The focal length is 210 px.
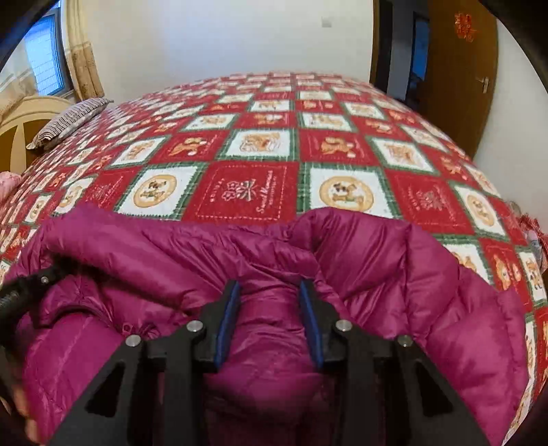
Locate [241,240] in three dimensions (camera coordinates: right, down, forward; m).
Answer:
(-0.016, 0.004, 0.128)

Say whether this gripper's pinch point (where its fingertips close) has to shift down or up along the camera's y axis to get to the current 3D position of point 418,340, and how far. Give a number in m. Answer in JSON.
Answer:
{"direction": "down", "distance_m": 0.018}

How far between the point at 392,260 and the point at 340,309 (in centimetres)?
4.4

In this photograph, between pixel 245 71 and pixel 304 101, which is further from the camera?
pixel 245 71

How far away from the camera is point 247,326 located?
3.78 inches

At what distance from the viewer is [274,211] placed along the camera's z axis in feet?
0.56

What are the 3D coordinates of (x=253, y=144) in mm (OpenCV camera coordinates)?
(-17, -112, 246)

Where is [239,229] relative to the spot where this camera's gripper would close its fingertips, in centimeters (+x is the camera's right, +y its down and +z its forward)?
(-2.0, -4.0, 1.2)

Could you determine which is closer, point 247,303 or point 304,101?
point 247,303

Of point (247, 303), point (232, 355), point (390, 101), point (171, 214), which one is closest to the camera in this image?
point (232, 355)

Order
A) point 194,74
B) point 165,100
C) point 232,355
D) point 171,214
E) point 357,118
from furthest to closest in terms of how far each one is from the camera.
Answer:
1. point 194,74
2. point 165,100
3. point 357,118
4. point 171,214
5. point 232,355

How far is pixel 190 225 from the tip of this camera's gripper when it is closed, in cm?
7.0

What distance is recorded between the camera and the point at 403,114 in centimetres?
36.6

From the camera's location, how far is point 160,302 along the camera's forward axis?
0.11m

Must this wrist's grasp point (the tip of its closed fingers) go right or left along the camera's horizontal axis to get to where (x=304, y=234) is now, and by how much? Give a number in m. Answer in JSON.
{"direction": "right", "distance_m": 0.021}

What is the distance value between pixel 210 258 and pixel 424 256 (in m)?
0.13

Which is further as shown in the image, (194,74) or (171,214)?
(194,74)

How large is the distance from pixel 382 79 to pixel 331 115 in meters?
3.63

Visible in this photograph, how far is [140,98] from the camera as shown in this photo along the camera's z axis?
2.621 ft

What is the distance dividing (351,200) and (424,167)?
14.8 centimetres

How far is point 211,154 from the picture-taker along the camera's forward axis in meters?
0.24

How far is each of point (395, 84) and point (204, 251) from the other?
4148mm

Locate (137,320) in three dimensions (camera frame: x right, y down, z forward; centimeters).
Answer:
(-7.9, 5.2, 10.2)

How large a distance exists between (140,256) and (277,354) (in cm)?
9.9

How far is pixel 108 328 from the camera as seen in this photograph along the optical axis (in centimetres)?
9.8

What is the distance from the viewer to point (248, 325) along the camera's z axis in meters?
0.10

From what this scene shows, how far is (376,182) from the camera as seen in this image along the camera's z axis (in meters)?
0.19
